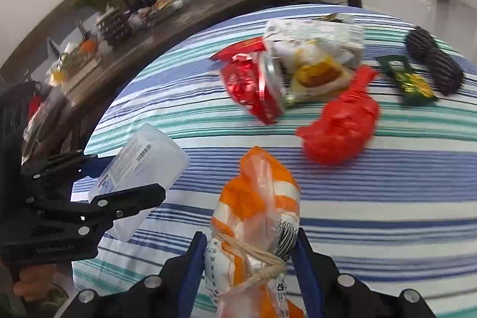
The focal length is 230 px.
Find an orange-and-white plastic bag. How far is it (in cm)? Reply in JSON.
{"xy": [258, 189], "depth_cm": 11.0}
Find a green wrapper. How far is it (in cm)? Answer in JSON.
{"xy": [409, 83], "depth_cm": 18.4}
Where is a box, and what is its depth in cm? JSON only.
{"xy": [146, 156], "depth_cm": 15.7}
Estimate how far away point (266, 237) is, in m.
0.101
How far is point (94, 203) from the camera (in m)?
0.122
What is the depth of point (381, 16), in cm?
30.8
